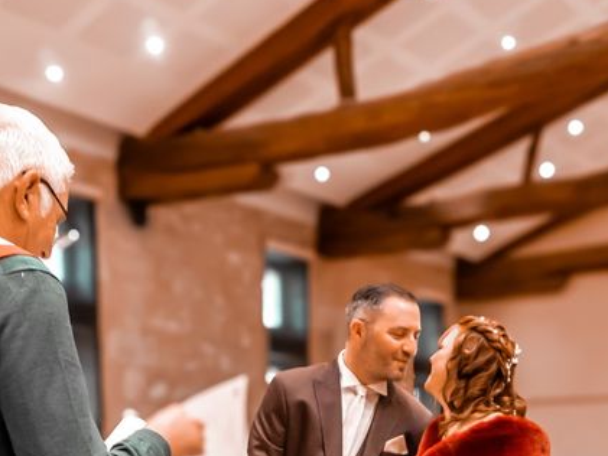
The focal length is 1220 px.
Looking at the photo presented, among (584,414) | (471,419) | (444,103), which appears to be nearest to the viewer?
(471,419)

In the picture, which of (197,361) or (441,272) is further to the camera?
(441,272)

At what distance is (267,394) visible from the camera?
3177 millimetres

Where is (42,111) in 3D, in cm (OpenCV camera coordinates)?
(-183, -81, 846)

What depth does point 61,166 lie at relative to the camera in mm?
1822

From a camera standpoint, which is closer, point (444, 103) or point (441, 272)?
point (444, 103)

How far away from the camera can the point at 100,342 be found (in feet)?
28.9

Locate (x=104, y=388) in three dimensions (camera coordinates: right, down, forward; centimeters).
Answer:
(-144, 116, 876)

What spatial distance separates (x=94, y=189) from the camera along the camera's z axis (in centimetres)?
898

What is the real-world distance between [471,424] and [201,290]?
24.5ft

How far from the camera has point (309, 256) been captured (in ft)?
37.5

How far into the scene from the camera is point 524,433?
2464mm

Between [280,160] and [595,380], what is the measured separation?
633 cm

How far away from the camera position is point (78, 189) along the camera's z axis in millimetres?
8797

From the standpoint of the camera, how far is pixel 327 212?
11.6 m

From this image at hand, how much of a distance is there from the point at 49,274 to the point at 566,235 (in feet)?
41.2

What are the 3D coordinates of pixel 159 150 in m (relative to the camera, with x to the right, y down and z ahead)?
(-1.08, -0.58, 9.04)

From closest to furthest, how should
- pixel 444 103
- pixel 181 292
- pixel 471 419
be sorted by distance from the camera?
pixel 471 419 → pixel 444 103 → pixel 181 292

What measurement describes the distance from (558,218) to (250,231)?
176 inches

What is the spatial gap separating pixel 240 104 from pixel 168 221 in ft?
3.72

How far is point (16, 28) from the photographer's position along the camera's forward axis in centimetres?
738

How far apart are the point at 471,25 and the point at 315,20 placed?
1262 mm

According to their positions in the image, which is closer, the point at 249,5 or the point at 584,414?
the point at 249,5
